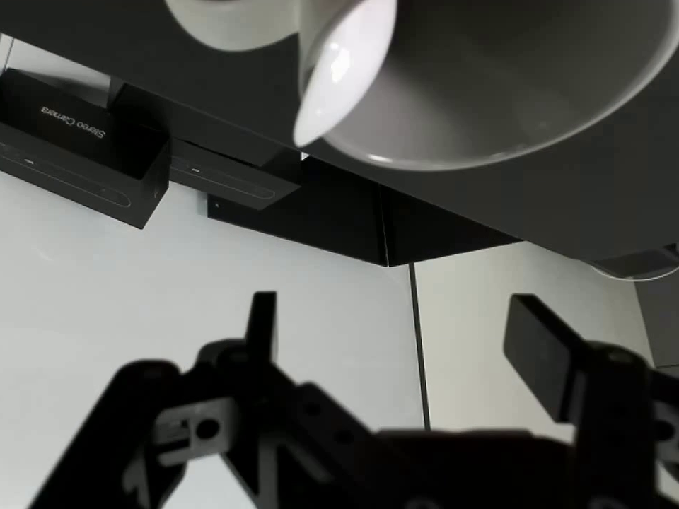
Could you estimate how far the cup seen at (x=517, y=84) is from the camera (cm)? Approximately 16cm.
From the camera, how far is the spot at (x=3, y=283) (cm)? It's 60cm away.
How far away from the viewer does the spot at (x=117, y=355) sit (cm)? The depth is 68cm.
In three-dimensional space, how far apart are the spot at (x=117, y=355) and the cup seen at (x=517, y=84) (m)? ~0.65m
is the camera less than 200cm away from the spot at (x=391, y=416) Yes.
